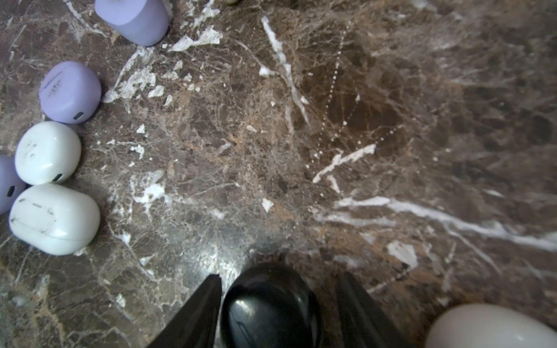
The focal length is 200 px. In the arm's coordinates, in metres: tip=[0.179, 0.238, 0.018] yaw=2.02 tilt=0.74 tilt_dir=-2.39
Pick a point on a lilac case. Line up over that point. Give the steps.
Lilac case: pixel (138, 18)
Going straight down, the gripper lands at: (277, 285)
Offset right in the picture ≈ -0.102 m
Offset up in the picture ≈ 0.164 m
Picture right, in the arm's axes = (cos(yaw), sin(yaw)) = (cos(2.02), sin(2.02)) = (-0.434, 0.901)
Picture up, in the arm's axes = (-sin(yaw), cos(yaw)) = (-0.901, -0.434)
Move = offset right × picture right + offset up × picture up = -0.102 × (-0.434, 0.901) + 0.164 × (-0.901, -0.434) = (-0.103, -0.163) m
Target = tip + move = (0.179, 0.238) + (-0.103, -0.163) = (0.076, 0.075) m
Distance to move = √((-0.103)² + (-0.163)²) = 0.193 m
Lined up before the move (within 0.02 m)? 0.193 ≥ 0.02, so no
